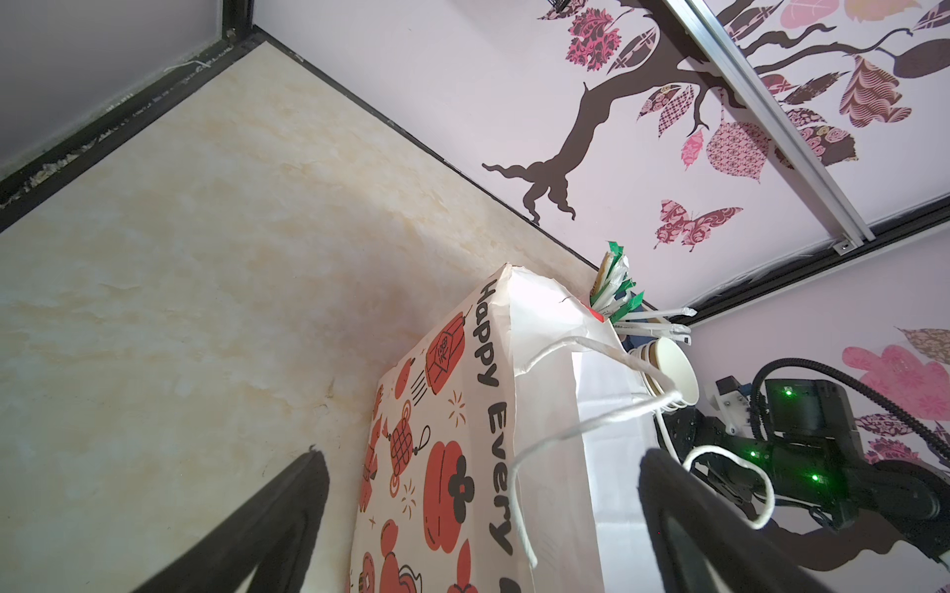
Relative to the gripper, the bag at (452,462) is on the left.
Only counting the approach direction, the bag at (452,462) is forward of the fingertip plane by 7.4 centimeters.
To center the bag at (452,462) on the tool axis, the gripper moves 1.6 centimeters left and 9.7 centimeters down.
